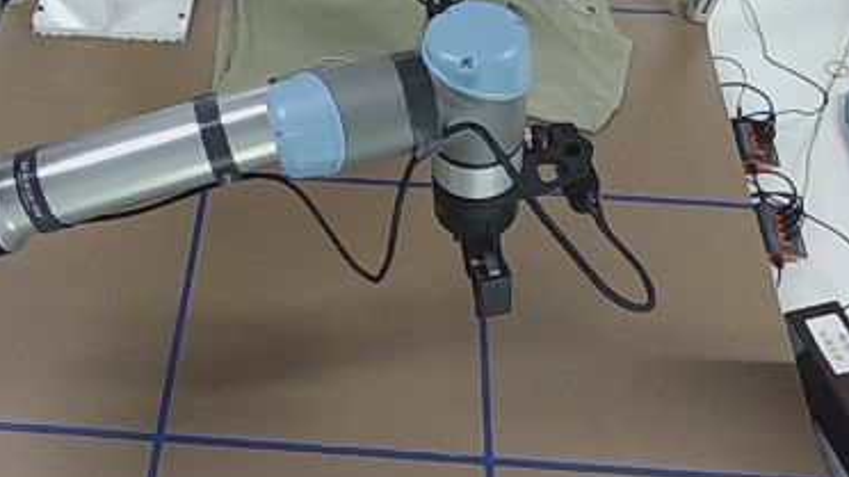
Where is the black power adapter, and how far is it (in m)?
(827, 341), 1.141 m
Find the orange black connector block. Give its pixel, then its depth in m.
(754, 133), 1.380 m
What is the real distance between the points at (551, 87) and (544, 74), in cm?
3.3
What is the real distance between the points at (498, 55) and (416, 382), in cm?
59.3
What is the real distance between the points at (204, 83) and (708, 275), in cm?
80.6
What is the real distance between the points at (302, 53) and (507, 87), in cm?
83.4
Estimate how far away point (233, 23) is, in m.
1.436
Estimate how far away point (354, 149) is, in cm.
60.4
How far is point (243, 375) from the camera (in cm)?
107.2
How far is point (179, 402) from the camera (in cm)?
105.4
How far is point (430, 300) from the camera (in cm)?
113.4
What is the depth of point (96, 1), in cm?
143.8
